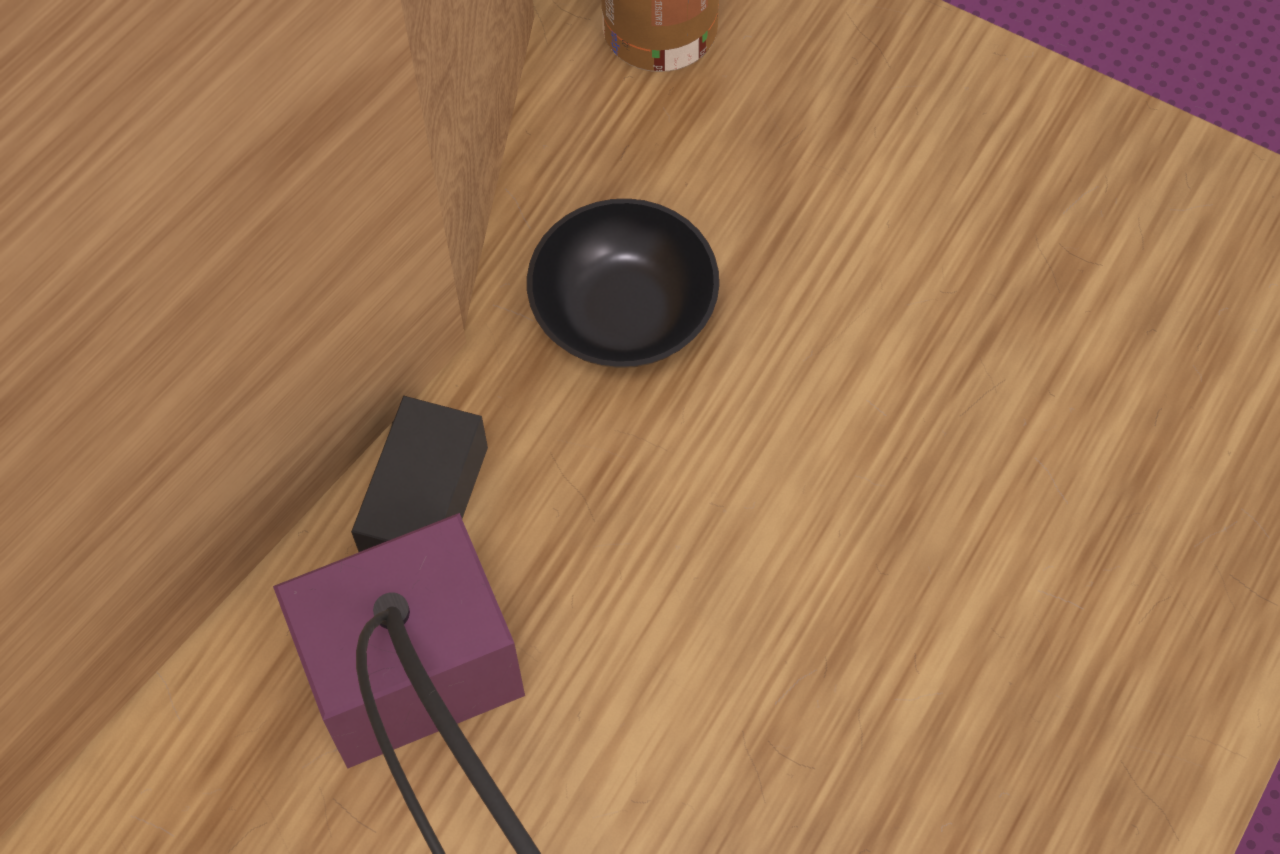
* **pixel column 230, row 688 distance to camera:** 40 in.
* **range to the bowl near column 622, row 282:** 43 in.
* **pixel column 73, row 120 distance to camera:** 27 in.
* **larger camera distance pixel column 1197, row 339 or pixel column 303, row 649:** Pixel column 1197, row 339.
